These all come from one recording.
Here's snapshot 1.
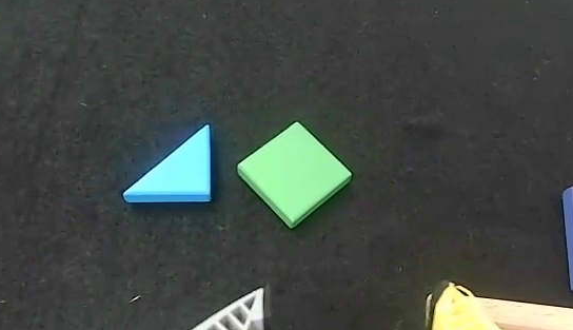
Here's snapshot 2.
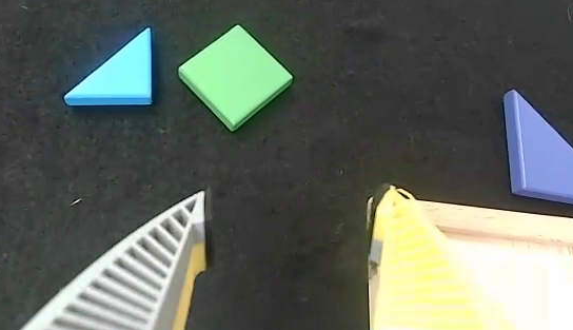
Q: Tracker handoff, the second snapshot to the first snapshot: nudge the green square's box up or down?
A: Down.
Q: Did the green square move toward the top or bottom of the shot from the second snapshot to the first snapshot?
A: Bottom.
